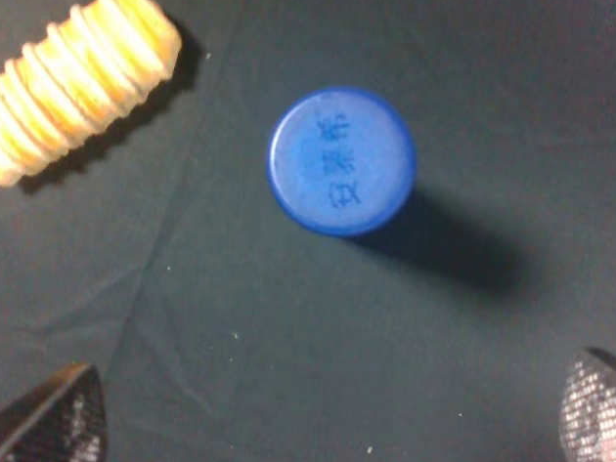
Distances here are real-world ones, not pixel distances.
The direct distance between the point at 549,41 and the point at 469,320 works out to 17.9 cm.
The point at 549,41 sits 37.0 cm from the camera.
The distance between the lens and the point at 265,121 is 37.7 cm.
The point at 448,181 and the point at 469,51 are 8.2 cm apart.
